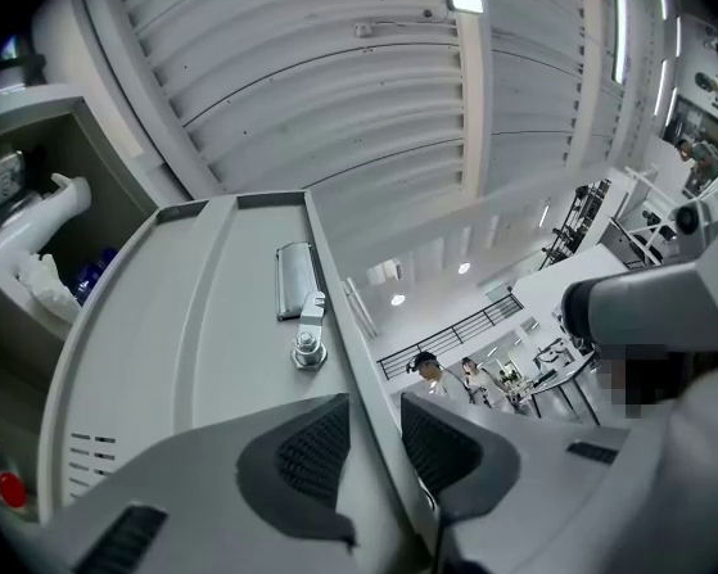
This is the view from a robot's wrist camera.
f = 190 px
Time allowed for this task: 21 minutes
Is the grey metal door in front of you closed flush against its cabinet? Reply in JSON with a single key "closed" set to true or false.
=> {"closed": false}
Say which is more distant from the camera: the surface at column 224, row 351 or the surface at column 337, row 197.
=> the surface at column 337, row 197
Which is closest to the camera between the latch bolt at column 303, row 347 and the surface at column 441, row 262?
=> the latch bolt at column 303, row 347
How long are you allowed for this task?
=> 21 minutes
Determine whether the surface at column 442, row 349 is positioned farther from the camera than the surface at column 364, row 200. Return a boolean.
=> true
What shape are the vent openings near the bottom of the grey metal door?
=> Short, narrow slots
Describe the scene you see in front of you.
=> A grey metal cabinet door stands open in front of your two dark gripper fingers, with a metal latch fitted to its inner side and items on a shelf to the left. Behind it is a large, bright indoor space with a pale ribbed ceiling, lights and a dark railing. A couple of people in light clothing are in the background.
